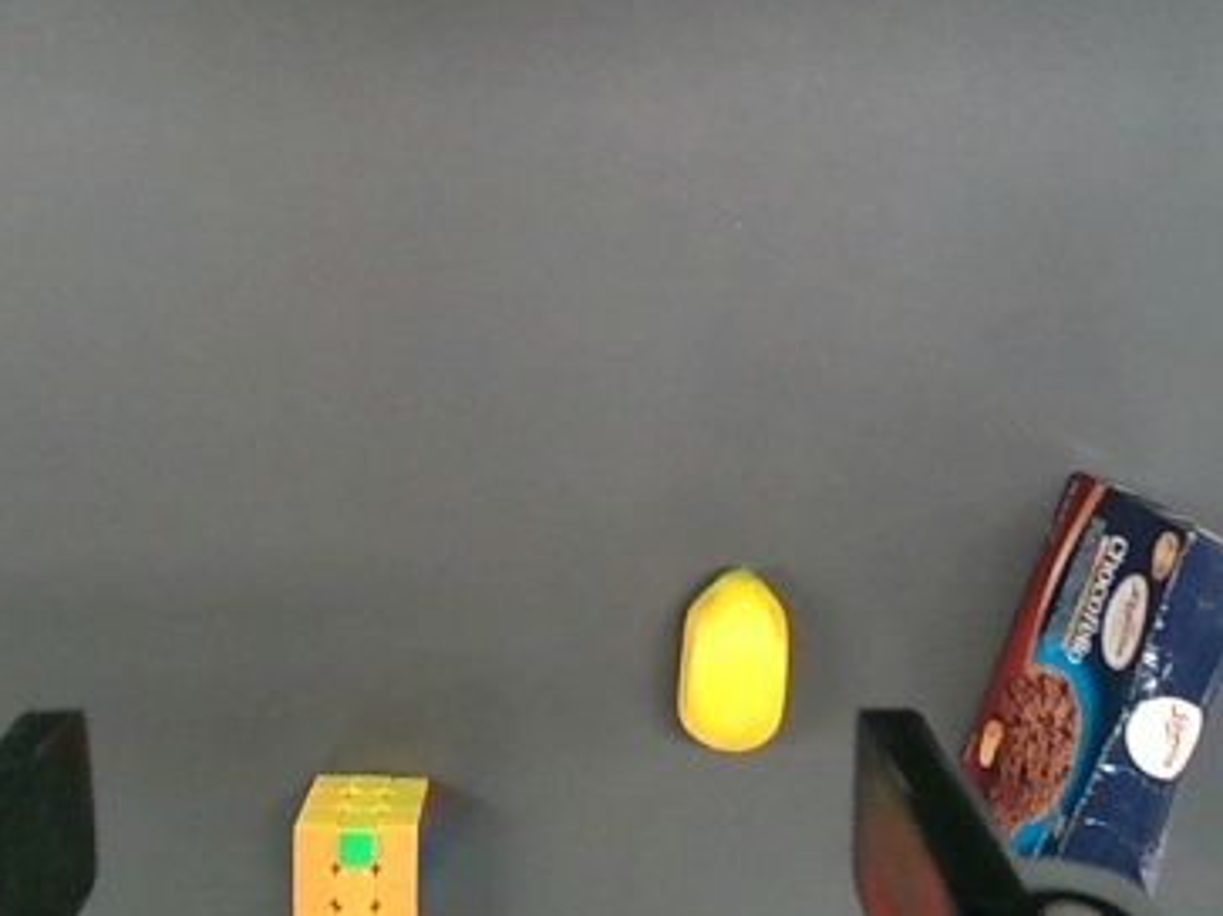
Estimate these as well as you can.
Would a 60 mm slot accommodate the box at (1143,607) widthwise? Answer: No
